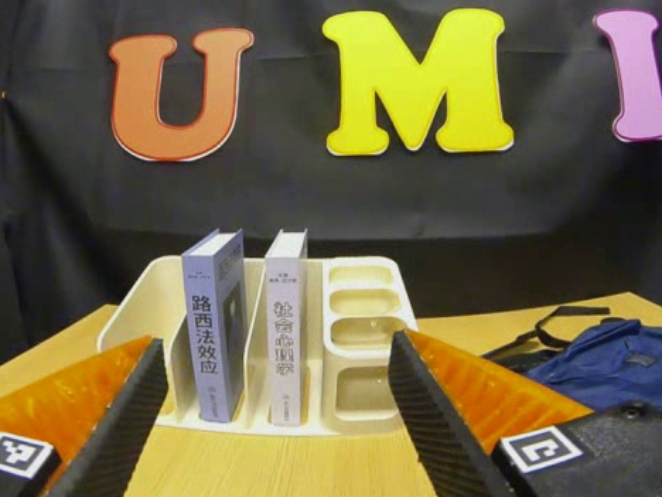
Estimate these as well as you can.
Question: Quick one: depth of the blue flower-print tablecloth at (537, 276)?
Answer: There isn't a blue flower-print tablecloth in this view.

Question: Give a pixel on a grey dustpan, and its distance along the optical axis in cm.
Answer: No grey dustpan in view, so I can't say.

Question: what is distance of the white bookshelf at (364, 330) to the camera
Answer: 50.1 centimetres.

Question: Estimate the distance that separates the white book at (286, 324) and point (601, 104).
Answer: 69.7 centimetres.

Question: Point to a grey book, then give the depth in cm.
Answer: (214, 323), 44.4 centimetres

